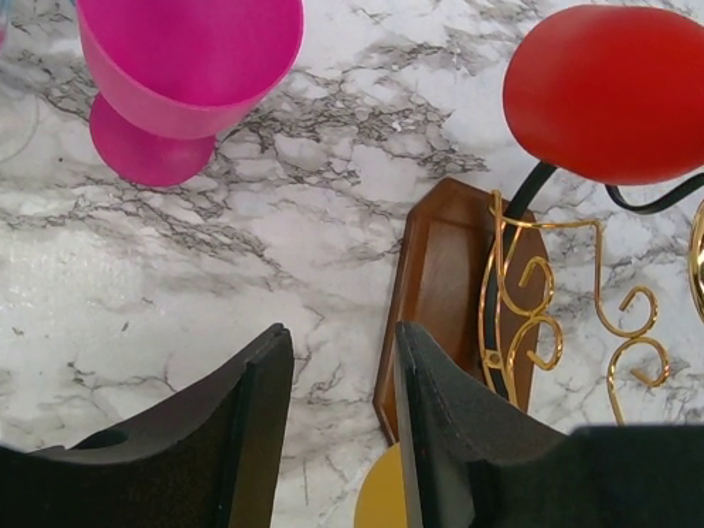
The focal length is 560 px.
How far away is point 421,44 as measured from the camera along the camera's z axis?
0.445 m

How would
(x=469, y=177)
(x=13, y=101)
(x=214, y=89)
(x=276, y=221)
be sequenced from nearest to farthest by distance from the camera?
1. (x=214, y=89)
2. (x=13, y=101)
3. (x=276, y=221)
4. (x=469, y=177)

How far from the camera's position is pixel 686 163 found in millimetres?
211

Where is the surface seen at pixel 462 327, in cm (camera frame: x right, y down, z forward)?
(8.5, 4.9, 42.2)

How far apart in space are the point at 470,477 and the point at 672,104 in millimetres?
204

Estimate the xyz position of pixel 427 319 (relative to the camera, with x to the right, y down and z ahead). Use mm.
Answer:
(56, 41, 410)

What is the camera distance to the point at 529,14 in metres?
0.499

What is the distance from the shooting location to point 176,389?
0.346 m

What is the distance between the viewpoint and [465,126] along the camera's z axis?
0.457 meters

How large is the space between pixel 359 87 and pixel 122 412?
0.276 metres

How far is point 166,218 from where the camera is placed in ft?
1.154

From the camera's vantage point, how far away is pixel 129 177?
343 mm

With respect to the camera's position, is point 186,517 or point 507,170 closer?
point 186,517

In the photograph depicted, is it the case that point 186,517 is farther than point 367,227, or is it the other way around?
point 367,227

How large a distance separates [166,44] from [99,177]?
4.09 inches

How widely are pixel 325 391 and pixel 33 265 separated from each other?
7.74 inches

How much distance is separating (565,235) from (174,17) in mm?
370

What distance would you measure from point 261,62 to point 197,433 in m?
0.199

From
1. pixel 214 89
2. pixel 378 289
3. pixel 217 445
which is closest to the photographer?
pixel 217 445

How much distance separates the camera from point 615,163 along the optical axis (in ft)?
0.744

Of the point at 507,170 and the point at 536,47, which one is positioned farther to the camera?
the point at 507,170

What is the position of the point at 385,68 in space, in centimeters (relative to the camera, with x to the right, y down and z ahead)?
(2.7, -15.1, 42.9)

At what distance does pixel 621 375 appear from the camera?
510mm
